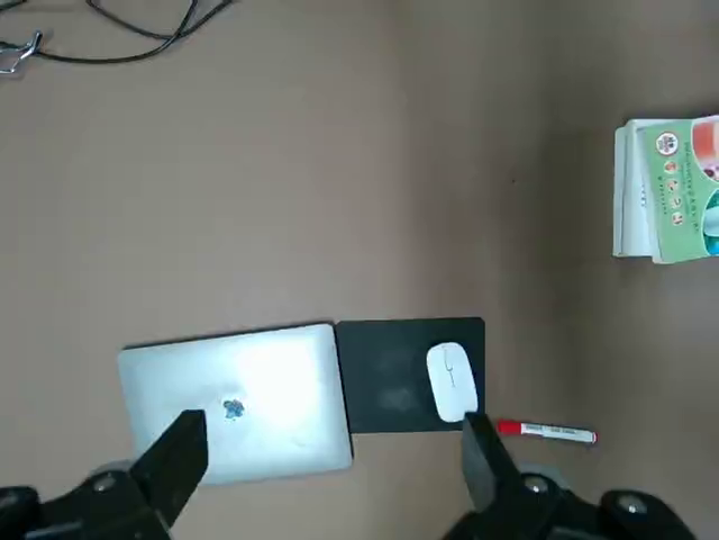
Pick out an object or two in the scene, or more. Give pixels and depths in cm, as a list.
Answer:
- silver-grey laptop [253,395]: 60.7 cm
- black mousepad [388,383]: 61.4 cm
- white-covered book [633,204]: 55.6 cm

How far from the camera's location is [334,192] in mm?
593

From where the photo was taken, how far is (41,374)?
0.61 meters

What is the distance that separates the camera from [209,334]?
60.9 cm

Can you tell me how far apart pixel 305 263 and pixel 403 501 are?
0.37 metres

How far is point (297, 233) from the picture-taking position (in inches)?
23.52

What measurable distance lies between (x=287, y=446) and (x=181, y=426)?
531 millimetres

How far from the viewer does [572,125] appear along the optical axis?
0.58 metres

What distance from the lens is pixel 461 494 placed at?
2.073ft

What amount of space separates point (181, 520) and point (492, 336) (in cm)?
52.5

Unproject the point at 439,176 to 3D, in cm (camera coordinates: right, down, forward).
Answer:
(10.6, -13.6, 59.1)

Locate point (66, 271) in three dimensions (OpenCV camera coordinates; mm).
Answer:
(-409, -6, 600)

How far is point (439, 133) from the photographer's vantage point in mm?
586

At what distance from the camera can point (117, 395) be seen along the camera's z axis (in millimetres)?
617

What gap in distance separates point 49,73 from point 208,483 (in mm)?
602
